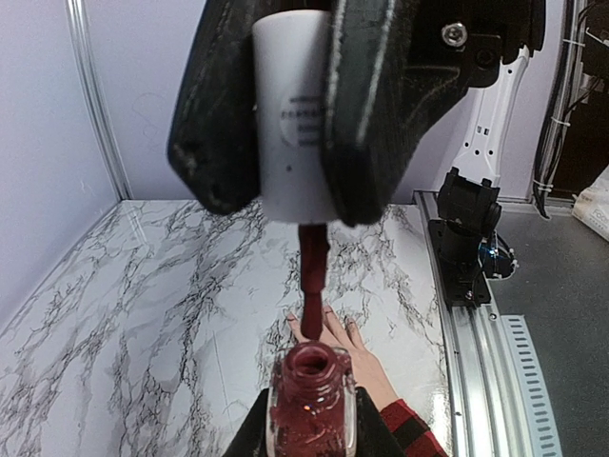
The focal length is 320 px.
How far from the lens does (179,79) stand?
1.912 ft

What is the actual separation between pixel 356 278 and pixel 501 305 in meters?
0.219

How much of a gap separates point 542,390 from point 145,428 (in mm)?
462

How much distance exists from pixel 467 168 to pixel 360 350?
262 millimetres

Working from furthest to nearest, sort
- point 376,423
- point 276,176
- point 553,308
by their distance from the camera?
point 553,308 > point 376,423 > point 276,176

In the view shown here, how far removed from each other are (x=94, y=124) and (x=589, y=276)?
1.091 metres

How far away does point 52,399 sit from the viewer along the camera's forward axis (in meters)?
0.295

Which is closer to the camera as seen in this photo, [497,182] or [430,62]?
[430,62]

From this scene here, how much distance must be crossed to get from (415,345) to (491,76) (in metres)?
0.338

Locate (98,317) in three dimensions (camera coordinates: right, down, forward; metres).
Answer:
(-0.330, 0.129, 0.416)

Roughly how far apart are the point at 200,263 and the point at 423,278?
1.162 ft

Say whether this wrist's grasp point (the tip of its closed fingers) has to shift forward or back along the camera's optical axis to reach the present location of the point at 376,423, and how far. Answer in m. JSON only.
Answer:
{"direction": "back", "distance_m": 0.024}

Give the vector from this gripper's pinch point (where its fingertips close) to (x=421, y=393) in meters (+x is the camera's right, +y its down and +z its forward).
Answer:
(0.119, 0.120, 0.214)

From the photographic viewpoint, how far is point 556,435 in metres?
0.234

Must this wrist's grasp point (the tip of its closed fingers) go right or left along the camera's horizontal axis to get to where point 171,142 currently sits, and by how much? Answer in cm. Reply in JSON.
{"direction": "left", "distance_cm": 1.9}

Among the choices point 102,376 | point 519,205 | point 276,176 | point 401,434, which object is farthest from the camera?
point 519,205

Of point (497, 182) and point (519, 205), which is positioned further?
point (519, 205)

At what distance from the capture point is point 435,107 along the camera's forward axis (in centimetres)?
6.5

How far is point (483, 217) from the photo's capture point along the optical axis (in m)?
0.374

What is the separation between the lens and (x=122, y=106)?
0.628 m

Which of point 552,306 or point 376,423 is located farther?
point 552,306

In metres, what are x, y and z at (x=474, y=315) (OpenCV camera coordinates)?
(0.222, 0.109, 0.387)

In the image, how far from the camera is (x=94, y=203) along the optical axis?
26.15 inches

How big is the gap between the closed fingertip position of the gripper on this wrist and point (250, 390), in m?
0.272

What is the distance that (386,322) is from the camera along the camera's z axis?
1.289 feet

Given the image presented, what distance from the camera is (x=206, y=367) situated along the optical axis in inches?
13.82

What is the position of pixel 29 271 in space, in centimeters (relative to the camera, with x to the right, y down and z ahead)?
(-56.4, 7.5, 47.4)
